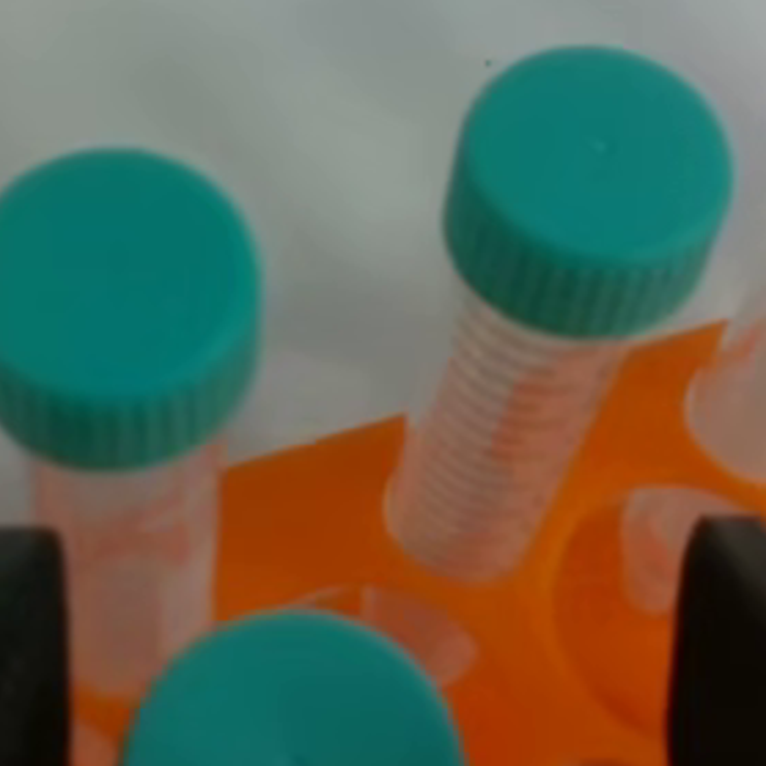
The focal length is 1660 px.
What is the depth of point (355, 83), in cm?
28.2
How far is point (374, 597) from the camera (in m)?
0.165
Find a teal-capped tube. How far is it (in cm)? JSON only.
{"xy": [292, 761], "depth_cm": 9.4}
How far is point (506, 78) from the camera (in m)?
0.130
